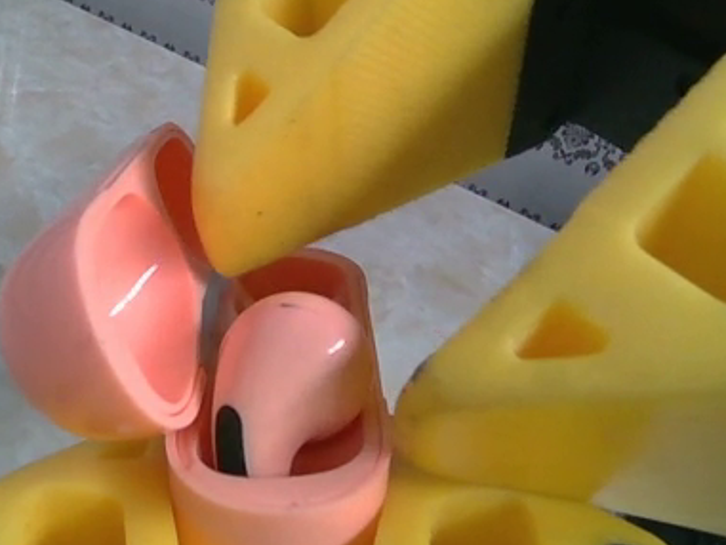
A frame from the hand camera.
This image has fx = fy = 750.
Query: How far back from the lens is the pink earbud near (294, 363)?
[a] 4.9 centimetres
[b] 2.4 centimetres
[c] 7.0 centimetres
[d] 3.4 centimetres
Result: c
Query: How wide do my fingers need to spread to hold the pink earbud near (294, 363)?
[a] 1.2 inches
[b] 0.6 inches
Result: b
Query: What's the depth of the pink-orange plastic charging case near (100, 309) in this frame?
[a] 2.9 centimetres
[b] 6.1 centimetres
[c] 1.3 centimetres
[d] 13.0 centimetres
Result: b
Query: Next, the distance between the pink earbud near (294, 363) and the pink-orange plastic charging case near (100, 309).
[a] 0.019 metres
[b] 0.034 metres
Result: a
